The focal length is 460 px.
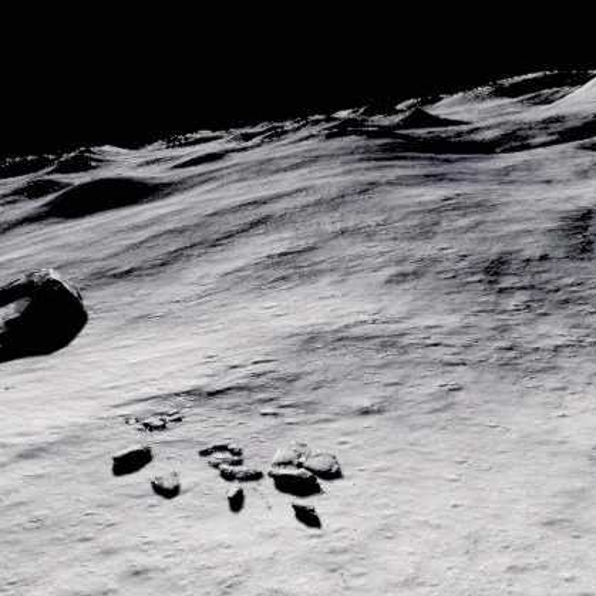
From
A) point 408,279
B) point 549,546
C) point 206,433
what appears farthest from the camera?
point 408,279

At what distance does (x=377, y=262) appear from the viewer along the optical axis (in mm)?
44972

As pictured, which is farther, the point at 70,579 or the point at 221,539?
the point at 221,539

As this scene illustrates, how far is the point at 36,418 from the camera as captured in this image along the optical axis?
18.9 meters

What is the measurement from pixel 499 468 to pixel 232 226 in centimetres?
6466

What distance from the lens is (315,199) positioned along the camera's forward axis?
3187 inches

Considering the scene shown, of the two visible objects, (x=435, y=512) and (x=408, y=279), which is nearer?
(x=435, y=512)

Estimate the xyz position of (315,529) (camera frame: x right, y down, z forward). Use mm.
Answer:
(411, 5826, 11128)

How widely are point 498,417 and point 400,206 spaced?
51.2 meters

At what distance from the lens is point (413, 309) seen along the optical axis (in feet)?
104

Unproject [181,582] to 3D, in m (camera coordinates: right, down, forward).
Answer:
(-2.50, 6.09, 9.27)

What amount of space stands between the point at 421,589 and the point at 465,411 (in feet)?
32.9

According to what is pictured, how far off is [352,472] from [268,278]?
112 ft

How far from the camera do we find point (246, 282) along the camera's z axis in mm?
47100

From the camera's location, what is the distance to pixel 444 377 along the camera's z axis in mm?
21405

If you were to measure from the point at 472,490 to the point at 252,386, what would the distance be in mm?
11301

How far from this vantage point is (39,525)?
11322 millimetres

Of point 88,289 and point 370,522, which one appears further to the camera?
point 88,289

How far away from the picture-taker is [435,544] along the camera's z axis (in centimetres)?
1062

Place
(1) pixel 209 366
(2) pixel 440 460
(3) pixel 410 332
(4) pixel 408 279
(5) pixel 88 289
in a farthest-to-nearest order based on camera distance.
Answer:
(5) pixel 88 289 > (4) pixel 408 279 > (3) pixel 410 332 > (1) pixel 209 366 > (2) pixel 440 460

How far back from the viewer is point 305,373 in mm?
22587

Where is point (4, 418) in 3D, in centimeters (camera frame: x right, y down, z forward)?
(-1290, 532, 1903)

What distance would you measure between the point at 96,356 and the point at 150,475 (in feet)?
62.2
